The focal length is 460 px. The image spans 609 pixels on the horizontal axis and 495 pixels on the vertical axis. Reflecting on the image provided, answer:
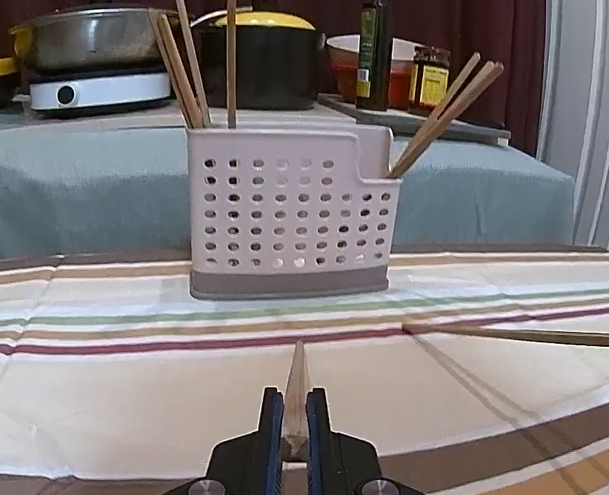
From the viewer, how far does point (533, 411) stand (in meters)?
0.267

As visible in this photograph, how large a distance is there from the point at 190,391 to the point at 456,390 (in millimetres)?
178

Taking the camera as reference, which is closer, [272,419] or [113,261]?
[272,419]

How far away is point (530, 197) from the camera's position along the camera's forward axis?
27.28 inches

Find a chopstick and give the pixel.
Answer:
(297, 398)

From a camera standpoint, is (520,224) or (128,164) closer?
(128,164)

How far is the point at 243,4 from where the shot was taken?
0.991 m

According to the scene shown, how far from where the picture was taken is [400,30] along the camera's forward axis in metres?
1.072

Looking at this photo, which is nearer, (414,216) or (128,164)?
(128,164)

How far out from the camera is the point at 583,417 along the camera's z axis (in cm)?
25.9

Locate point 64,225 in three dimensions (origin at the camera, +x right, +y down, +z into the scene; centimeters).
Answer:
(-32.1, -3.5, 55.1)

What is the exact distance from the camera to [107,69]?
0.620 meters

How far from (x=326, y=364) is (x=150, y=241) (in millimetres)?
367

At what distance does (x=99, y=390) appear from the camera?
26.3cm

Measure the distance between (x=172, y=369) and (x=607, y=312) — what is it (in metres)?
0.435

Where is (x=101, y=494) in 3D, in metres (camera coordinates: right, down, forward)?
(-0.102, 0.122, 0.187)

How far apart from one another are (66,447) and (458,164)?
62.8 centimetres

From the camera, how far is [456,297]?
16.67 inches
